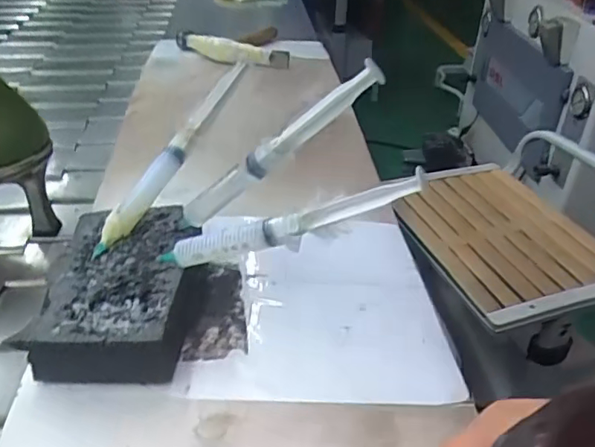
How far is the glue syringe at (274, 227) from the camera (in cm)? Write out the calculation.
Endpoints: (163, 262), (426, 182)
Physical size ~ 15.1 cm
Apparent size = sqrt((426 - 163)**2 + (262 - 182)**2) = 275 px
Focal length ~ 540 px
Distance = focal length * physical size / apparent size = 540 * 15.1 / 275 = 29.7 cm
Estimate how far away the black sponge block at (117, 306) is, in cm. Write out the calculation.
Endpoints: (8, 339), (184, 339)
Physical size ~ 11.0 cm
Apparent size = 184 - 8 = 176 px
Distance = focal length * physical size / apparent size = 540 * 11.0 / 176 = 33.8 cm
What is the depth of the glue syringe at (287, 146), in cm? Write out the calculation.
Endpoints: (183, 226), (379, 67)
Physical size ~ 14.8 cm
Apparent size = sqrt((379 - 183)**2 + (226 - 67)**2) = 252 px
Distance = focal length * physical size / apparent size = 540 * 14.8 / 252 = 31.7 cm
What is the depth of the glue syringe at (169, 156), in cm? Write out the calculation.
Endpoints: (246, 63), (92, 258)
Physical size ~ 16.5 cm
Apparent size = sqrt((246 - 92)**2 + (258 - 63)**2) = 248 px
Distance = focal length * physical size / apparent size = 540 * 16.5 / 248 = 35.9 cm
